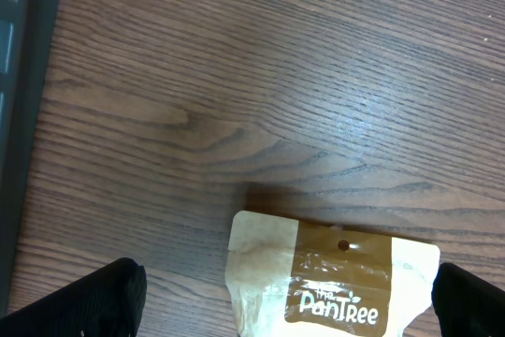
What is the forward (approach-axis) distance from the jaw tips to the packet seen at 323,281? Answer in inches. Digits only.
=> 2.9
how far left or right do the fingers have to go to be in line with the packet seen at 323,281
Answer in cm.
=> right: 2.4
